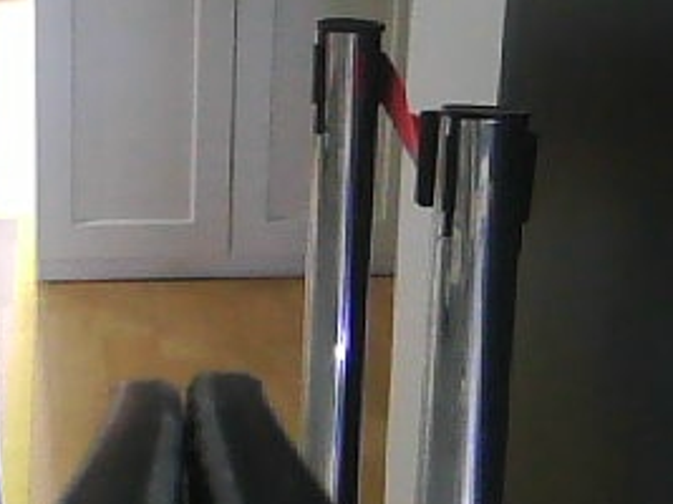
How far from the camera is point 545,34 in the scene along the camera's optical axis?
1088 millimetres

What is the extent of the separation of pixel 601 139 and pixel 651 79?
0.088 meters

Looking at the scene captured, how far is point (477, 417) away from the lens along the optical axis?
90.3cm

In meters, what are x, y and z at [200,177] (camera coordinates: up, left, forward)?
(0.161, 0.295, 2.702)

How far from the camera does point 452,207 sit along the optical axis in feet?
2.881

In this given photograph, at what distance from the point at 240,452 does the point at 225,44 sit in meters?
2.589

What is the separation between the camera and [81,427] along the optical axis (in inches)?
82.37

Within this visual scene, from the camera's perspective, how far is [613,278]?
3.209 feet

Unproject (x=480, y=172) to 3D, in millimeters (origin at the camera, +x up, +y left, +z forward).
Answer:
(54, -96, 858)

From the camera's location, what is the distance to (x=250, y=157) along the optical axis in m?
2.713

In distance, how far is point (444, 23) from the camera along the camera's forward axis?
62.02 inches

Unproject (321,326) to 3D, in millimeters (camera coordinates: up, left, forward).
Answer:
(-68, 15, 1170)

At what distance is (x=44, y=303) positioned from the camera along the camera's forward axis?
259.3 centimetres

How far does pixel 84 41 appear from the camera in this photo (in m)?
2.571
